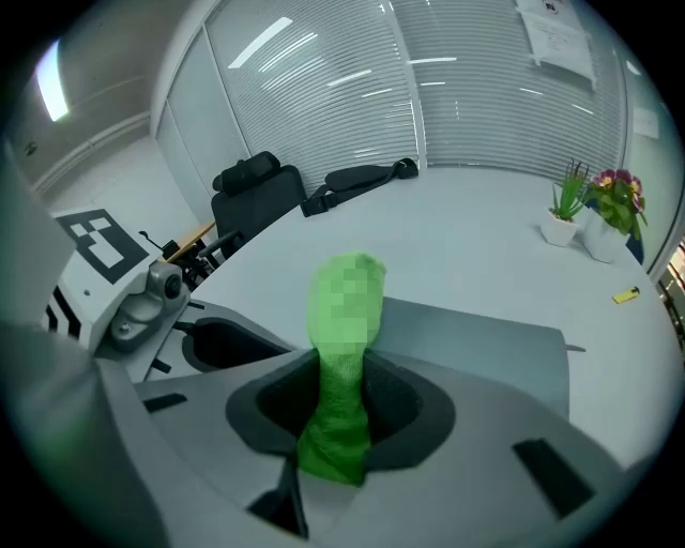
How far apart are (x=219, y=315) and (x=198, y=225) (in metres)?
3.409

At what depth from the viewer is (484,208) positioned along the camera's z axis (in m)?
0.255

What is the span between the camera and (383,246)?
0.242m

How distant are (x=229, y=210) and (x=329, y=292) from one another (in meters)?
1.022

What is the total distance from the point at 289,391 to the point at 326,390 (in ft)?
0.113

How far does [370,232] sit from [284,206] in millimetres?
768

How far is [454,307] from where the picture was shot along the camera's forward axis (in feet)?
0.457

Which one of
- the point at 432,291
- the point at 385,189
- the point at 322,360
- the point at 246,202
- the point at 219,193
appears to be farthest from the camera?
the point at 219,193

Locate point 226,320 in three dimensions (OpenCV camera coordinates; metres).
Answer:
(-0.093, 0.039, 0.111)

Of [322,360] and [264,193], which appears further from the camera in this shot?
[264,193]

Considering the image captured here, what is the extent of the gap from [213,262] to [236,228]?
953 mm

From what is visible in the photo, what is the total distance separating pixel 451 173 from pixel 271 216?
896 millimetres

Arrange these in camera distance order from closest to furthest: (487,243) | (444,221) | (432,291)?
1. (432,291)
2. (487,243)
3. (444,221)

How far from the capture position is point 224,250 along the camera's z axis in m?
0.715

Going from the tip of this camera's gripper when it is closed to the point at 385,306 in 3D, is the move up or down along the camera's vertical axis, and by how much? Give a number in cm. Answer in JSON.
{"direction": "up", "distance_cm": 2.0}

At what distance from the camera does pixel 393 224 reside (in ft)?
0.945

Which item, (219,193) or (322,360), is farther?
(219,193)

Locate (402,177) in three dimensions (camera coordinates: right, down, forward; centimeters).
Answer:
(22.1, -34.4, 51.6)

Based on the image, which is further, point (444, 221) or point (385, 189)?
point (385, 189)

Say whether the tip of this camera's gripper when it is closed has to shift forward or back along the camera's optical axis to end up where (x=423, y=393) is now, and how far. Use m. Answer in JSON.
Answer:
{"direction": "back", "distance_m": 0.055}

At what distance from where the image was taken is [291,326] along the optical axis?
6.84 inches

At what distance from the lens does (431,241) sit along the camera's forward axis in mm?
222

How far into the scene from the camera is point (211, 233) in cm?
210.1

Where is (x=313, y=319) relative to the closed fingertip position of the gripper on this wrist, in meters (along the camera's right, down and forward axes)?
(-0.013, -0.020, 0.003)

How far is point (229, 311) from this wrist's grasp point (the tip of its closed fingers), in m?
0.096

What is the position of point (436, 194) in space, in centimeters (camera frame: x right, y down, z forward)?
(23.9, -19.7, 35.3)

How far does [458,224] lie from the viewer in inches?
9.31
